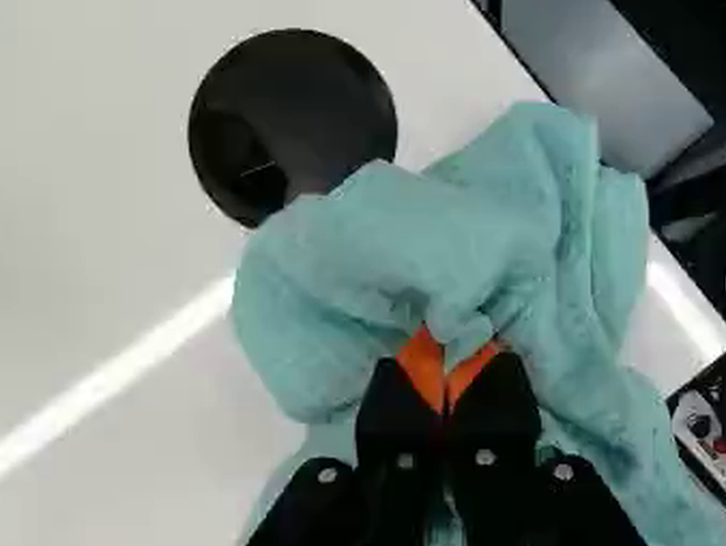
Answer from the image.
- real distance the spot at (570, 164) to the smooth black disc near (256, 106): 13 cm
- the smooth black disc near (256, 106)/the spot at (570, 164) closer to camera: the spot at (570, 164)
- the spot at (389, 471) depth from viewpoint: 13 cm
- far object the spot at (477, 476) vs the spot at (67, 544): the spot at (67, 544)
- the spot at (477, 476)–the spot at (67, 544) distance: 20 cm
